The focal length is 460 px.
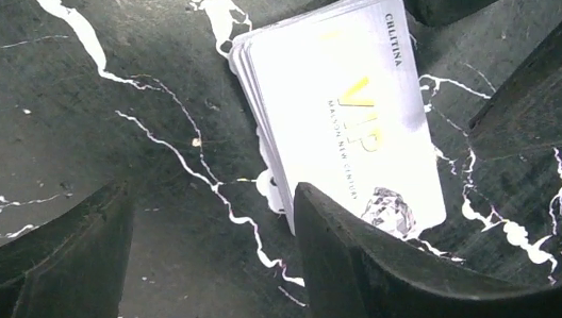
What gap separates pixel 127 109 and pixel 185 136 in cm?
2.4

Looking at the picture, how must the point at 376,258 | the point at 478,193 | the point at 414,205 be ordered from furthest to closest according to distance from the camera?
the point at 478,193
the point at 414,205
the point at 376,258

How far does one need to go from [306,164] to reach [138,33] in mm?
77

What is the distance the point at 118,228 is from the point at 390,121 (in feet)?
0.327

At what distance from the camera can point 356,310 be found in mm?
86

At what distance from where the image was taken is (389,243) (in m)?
0.096

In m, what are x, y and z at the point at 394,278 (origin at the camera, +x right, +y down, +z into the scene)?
(0.017, 0.018, 0.074)

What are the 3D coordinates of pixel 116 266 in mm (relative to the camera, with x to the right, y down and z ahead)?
(-45, 29, 122)

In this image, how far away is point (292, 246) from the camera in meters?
0.197

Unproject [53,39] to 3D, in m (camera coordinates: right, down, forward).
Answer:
(-0.081, -0.043, 0.154)

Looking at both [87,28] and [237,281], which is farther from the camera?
[237,281]

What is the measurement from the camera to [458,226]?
0.212 metres

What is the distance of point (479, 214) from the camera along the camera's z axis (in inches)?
8.36

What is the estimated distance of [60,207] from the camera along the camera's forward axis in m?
0.170

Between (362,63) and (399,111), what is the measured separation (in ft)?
0.074

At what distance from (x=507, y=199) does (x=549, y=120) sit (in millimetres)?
97

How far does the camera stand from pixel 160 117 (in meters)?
0.170

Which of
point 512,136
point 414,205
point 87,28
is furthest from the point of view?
point 414,205

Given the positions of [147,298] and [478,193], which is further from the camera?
[478,193]

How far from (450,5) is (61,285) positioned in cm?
15.9

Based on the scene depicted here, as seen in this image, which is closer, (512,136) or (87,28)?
(512,136)

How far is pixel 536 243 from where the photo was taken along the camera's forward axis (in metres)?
0.223

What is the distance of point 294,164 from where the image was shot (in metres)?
0.165
